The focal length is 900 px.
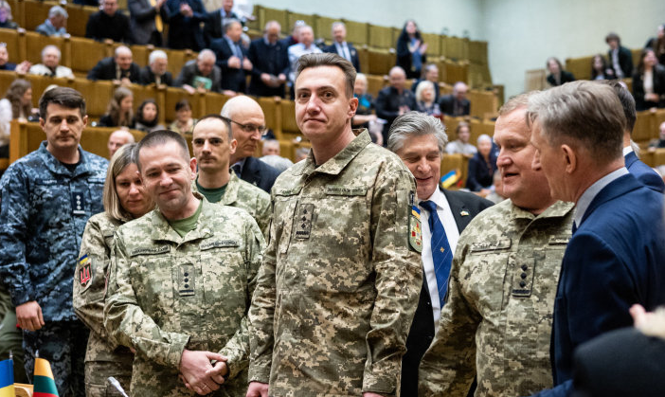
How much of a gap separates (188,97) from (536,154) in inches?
268

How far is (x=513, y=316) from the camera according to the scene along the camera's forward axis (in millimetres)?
1954

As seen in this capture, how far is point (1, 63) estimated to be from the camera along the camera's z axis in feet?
26.6

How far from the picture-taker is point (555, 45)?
15.8m

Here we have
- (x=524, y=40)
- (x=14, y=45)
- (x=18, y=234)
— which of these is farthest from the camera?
(x=524, y=40)

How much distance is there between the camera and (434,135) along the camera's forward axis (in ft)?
10.3

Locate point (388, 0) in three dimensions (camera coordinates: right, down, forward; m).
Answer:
(1.00, -3.50, 15.86)

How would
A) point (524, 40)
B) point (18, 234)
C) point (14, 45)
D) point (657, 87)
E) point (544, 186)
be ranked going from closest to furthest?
1. point (544, 186)
2. point (18, 234)
3. point (14, 45)
4. point (657, 87)
5. point (524, 40)

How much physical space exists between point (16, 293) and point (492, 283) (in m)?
2.06

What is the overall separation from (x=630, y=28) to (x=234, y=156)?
12.7m

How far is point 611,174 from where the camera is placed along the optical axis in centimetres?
163

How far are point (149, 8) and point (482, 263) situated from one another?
858 centimetres

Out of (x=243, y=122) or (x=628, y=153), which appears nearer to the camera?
(x=628, y=153)

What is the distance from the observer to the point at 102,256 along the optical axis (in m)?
3.08

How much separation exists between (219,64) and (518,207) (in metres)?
7.95

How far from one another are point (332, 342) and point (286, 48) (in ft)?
28.3

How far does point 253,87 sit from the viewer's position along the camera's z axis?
1014 centimetres

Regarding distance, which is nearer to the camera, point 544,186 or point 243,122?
point 544,186

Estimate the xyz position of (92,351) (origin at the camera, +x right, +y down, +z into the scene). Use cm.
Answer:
(-82, 52, 309)

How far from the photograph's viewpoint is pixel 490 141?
32.1 feet

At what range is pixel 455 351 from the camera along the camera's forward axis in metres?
2.16

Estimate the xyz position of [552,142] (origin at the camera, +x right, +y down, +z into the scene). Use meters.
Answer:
(0.41, -0.10, 1.66)

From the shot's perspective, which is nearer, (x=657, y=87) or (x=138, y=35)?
(x=138, y=35)
